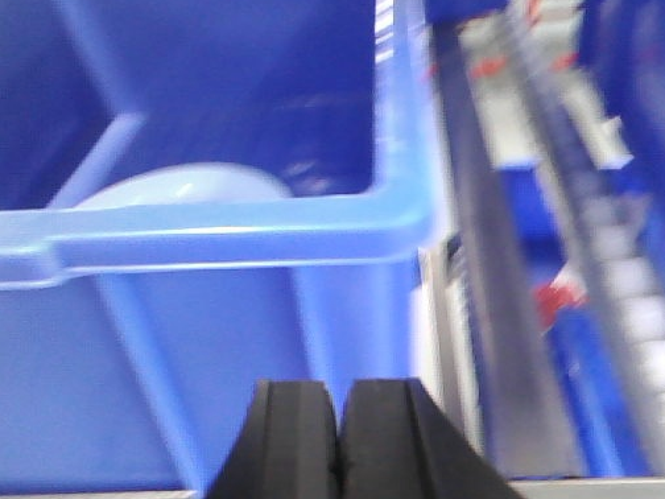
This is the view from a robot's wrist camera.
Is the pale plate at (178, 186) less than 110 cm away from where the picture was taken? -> Yes
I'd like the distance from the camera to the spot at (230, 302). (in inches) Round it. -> 9 in
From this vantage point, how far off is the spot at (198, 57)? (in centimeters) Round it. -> 63 cm
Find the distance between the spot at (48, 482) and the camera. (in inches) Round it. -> 11 in
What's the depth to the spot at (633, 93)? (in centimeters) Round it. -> 49 cm
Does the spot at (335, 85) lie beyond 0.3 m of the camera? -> Yes
